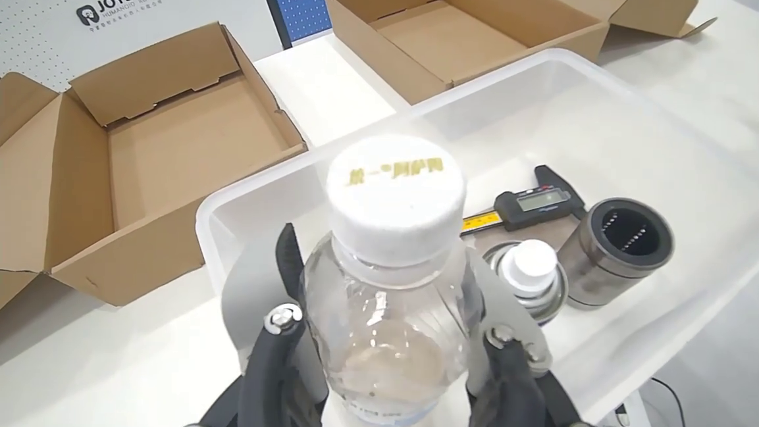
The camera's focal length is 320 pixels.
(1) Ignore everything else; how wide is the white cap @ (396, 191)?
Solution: 34 millimeters
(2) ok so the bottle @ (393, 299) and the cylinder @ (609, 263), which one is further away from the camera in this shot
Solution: the cylinder
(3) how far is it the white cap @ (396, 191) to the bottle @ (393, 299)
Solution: 33 millimeters
